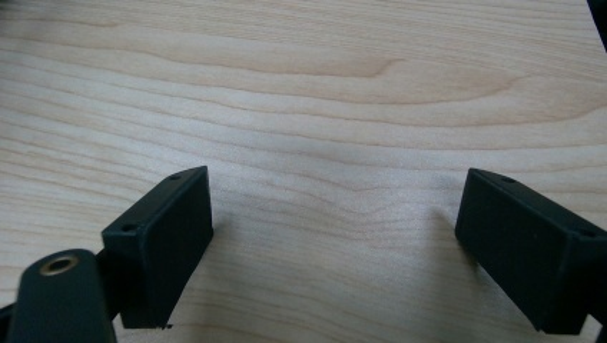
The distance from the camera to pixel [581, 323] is 6 centimetres.
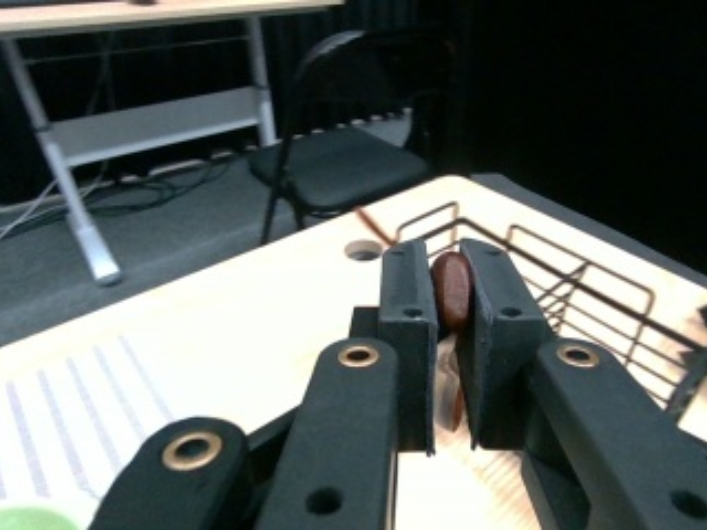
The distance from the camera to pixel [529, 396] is 7 centimetres.
